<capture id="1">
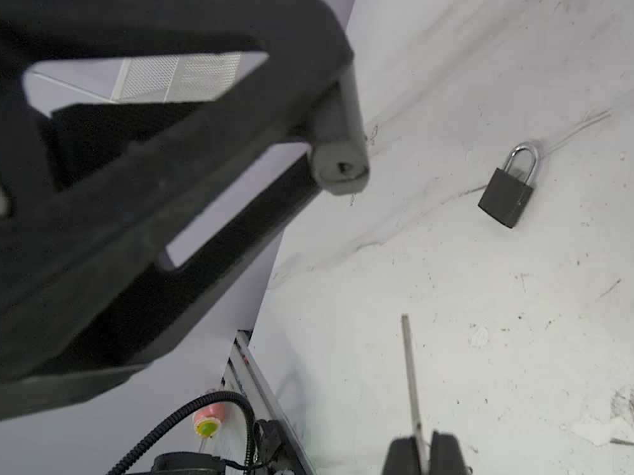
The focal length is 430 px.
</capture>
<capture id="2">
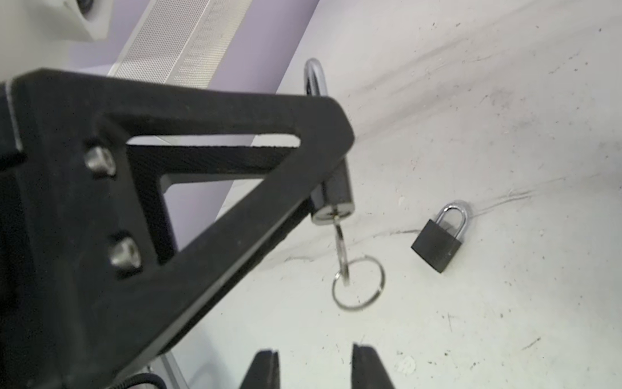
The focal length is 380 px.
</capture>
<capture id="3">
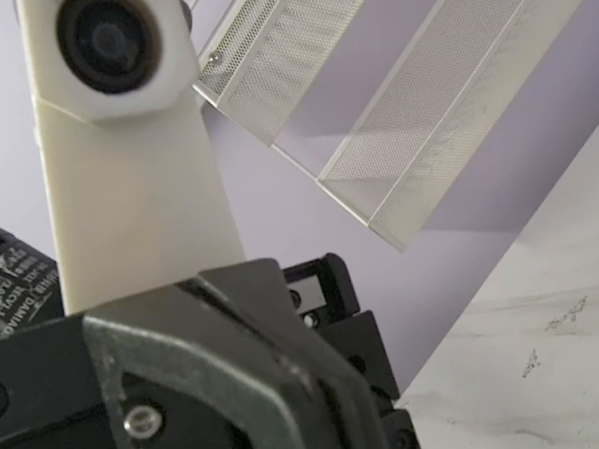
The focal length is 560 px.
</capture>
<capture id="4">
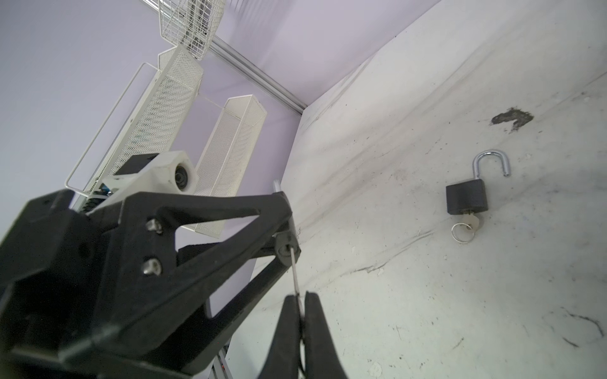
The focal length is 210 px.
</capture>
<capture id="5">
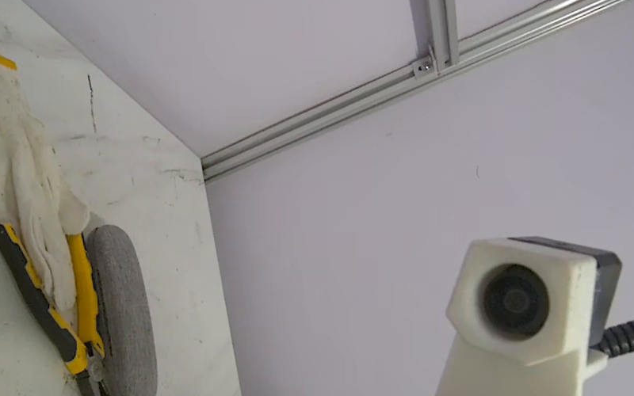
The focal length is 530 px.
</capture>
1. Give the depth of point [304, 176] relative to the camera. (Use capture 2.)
10.0 cm
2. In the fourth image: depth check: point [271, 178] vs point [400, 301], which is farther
point [271, 178]
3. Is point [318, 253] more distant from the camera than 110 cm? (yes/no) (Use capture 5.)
no
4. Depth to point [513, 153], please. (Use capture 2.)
30.0 cm
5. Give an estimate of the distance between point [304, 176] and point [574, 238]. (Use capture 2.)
22.9 cm
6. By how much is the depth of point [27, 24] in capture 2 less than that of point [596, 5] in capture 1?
11.0 cm
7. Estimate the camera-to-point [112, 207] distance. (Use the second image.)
8.3 cm
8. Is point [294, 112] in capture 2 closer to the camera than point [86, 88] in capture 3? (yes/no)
yes
